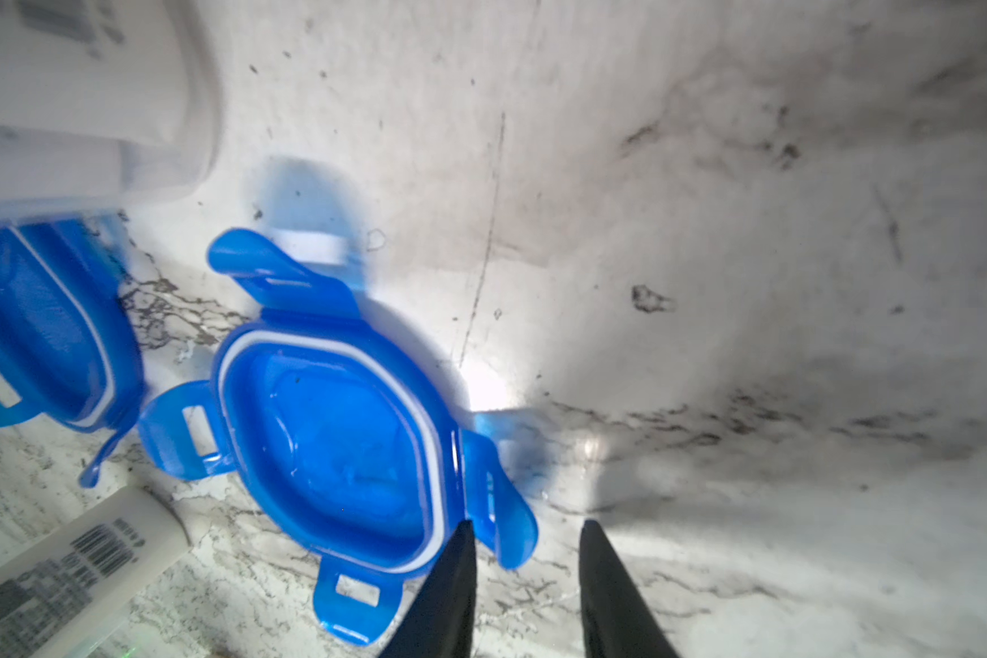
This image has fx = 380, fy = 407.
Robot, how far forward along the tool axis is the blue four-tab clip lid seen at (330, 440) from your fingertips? 2.4cm
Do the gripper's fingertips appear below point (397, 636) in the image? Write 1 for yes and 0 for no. 0
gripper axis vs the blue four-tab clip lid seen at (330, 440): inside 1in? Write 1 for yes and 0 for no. 0
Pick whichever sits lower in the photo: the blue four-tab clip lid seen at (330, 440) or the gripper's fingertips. the gripper's fingertips
